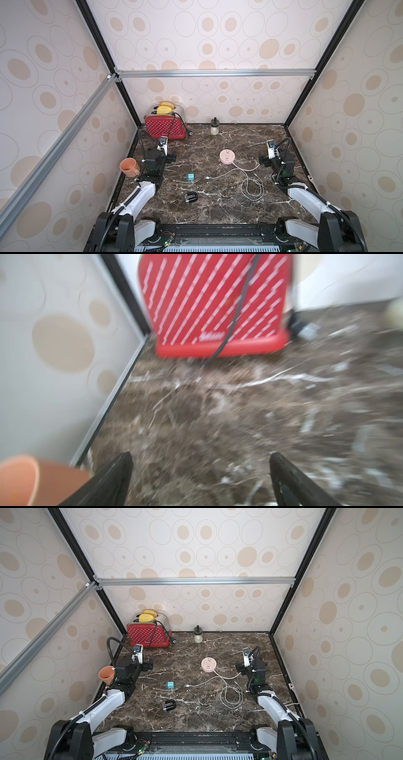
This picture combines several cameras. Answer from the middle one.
Input: I'm trying to aim at the red toaster at pixel (213,304) — tell me the sideways and up/down shift.
A) 0.9 inches to the right, 3.4 inches down B) 0.9 inches to the left, 3.4 inches up C) 0.9 inches to the left, 3.4 inches down D) 0.9 inches to the right, 3.4 inches up
Output: D) 0.9 inches to the right, 3.4 inches up
Input: Is the gripper going to be short of the red toaster at pixel (213,304) even after moving 3.8 inches in the direction it points?
A) Yes B) No
Output: A) Yes
